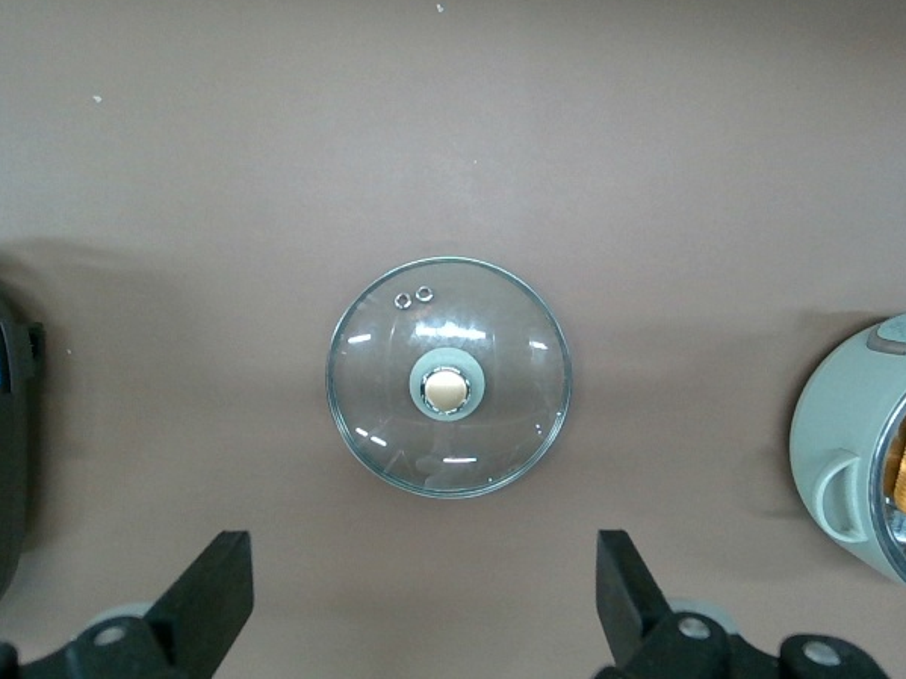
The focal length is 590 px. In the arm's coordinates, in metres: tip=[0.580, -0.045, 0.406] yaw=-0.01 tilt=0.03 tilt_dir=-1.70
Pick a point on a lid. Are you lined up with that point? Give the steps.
Lid: pixel (449, 369)
Going straight down, the gripper lands at: (454, 339)
Offset right in the picture ≈ -0.005 m
Offset up in the picture ≈ -0.026 m
Picture right, in the arm's axes = (cos(yaw), sin(yaw)) = (cos(-0.01), sin(-0.01)) = (1.000, -0.010)
Picture up, in the arm's axes = (-sin(yaw), cos(yaw)) = (0.010, 1.000)
Move = offset right * picture right + offset up * picture up = -0.005 * (1.000, -0.010) + (-0.026) * (0.010, 1.000) = (-0.005, -0.026) m
New position = tip + move = (0.580, -0.045) + (-0.005, -0.026) = (0.575, -0.071) m
Length of the move = sqrt((-0.005)^2 + (-0.026)^2) = 0.026 m
Lined up (within 0.02 m)? 0.026 >= 0.02, so no
